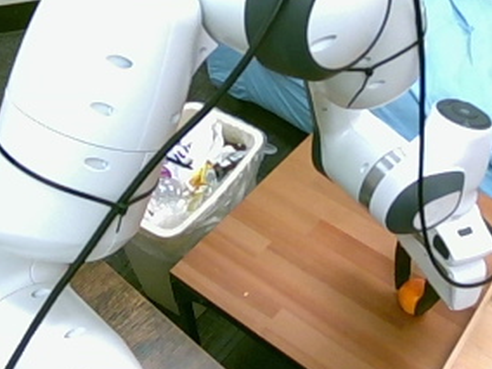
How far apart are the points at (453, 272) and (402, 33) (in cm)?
40.3
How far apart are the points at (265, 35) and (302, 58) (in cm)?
2.6
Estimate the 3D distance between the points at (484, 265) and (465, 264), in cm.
2.6
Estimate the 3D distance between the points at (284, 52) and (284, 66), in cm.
1.4
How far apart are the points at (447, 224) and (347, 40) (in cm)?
49.1
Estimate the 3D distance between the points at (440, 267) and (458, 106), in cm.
22.0
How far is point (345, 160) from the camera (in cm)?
80.5
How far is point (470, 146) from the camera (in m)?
0.781
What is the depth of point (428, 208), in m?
0.761
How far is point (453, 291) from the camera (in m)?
0.863
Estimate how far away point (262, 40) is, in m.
0.426
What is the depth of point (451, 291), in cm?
87.4
